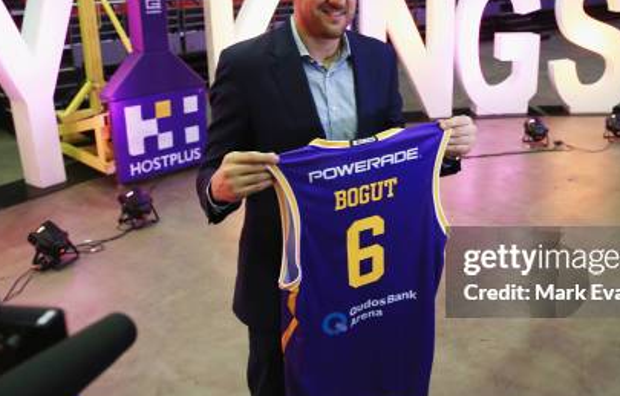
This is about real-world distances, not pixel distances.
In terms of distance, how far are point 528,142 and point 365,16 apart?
2201 millimetres

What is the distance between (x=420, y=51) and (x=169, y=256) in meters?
4.04

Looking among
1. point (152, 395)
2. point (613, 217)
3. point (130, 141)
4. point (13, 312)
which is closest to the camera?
point (13, 312)

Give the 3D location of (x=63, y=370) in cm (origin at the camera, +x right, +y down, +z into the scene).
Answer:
(-31, 22, 84)

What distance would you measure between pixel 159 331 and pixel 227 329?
1.16 feet

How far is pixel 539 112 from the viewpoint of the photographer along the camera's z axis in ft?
25.7

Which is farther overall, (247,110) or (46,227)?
(46,227)

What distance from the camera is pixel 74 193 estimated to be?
5.57m

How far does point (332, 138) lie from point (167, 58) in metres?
4.29

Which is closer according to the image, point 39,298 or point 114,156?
point 39,298

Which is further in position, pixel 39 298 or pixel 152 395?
pixel 39 298

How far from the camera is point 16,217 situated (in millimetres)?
5045

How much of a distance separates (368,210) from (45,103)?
442 cm

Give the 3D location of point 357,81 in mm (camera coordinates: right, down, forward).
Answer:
(137, -334, 1782)

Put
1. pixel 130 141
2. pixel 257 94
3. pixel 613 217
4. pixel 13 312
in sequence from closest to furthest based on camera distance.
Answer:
pixel 13 312 < pixel 257 94 < pixel 613 217 < pixel 130 141

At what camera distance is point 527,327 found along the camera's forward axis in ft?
10.9

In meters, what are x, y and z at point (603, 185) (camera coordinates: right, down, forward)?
(2.55, -0.10, 5.27)

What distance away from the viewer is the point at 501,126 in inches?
283

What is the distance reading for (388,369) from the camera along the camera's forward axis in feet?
6.45

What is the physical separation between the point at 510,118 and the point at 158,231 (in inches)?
185

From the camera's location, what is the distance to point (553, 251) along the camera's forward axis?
13.4 feet

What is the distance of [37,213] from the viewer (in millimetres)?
5119

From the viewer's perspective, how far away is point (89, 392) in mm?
2960
